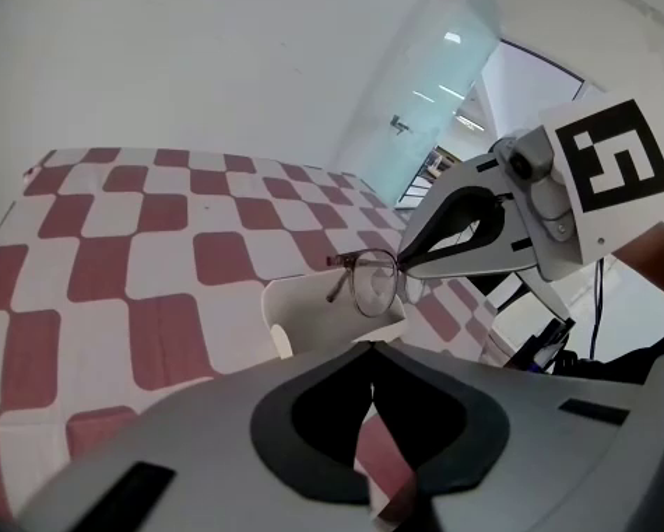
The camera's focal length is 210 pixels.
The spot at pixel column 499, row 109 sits 203.7 cm from the camera.
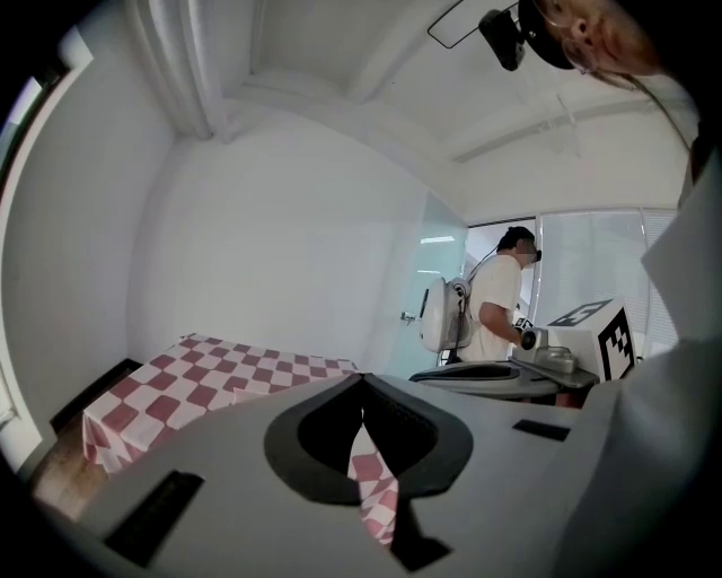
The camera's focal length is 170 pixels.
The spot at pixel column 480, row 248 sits 241.1 cm from the camera.
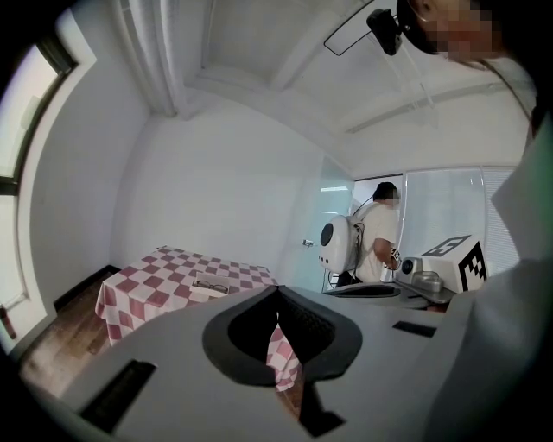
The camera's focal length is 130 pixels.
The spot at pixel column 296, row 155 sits 173.4 cm from the camera.
